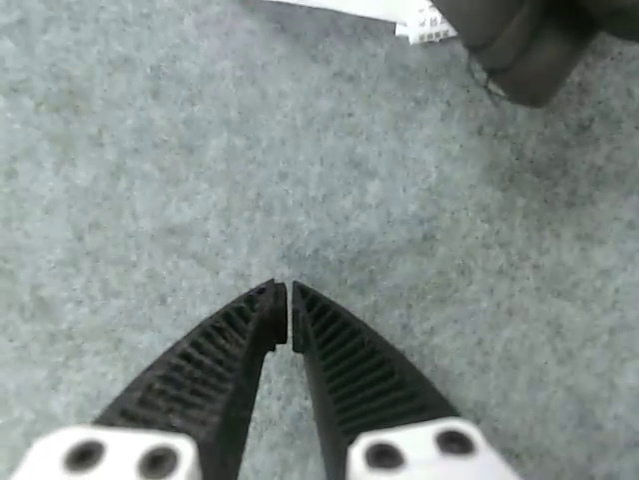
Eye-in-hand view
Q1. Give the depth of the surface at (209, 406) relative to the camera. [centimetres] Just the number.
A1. 8.6

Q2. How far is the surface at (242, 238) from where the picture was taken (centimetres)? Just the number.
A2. 13.7

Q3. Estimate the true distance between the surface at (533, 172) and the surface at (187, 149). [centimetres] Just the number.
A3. 10.6

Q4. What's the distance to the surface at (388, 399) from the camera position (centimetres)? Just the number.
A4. 8.8

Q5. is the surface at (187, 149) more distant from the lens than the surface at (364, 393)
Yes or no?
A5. Yes.

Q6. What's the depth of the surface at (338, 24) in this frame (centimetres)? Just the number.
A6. 14.2

